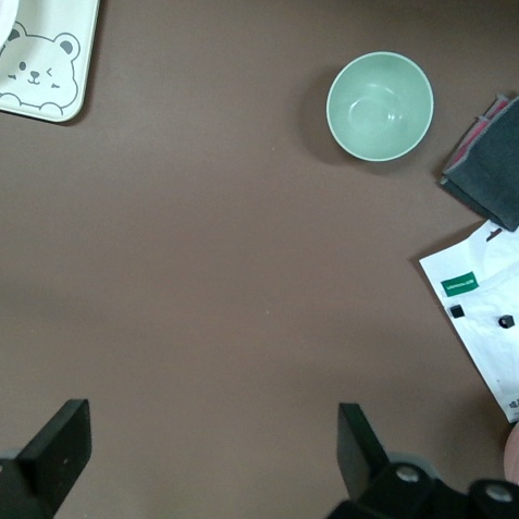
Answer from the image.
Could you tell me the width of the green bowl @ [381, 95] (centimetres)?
12.0 cm

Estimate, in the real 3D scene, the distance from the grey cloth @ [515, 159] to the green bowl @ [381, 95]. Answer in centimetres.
18.4 cm

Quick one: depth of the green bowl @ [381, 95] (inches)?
20.2 in

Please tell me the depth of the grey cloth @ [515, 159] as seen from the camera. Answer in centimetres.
51.5 cm

